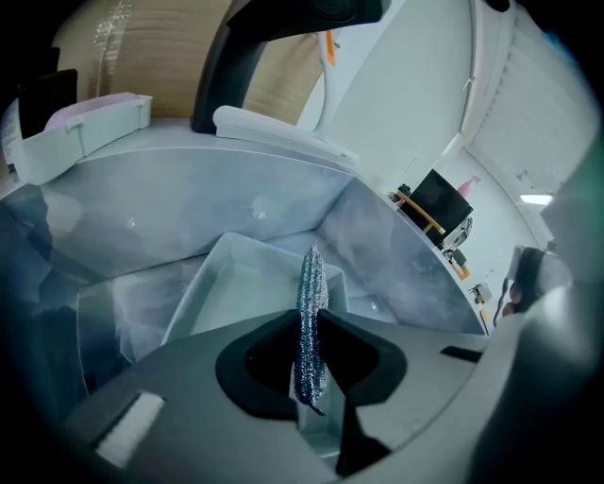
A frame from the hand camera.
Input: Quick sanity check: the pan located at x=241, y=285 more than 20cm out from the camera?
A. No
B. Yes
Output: A
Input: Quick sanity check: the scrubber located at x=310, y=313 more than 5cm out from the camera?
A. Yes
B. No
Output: A
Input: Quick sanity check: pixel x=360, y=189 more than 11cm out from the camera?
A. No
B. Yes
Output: B
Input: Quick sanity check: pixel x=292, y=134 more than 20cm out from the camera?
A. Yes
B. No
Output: B
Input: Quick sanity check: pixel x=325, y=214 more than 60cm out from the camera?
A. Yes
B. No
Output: B
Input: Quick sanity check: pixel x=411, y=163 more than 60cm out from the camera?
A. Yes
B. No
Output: A
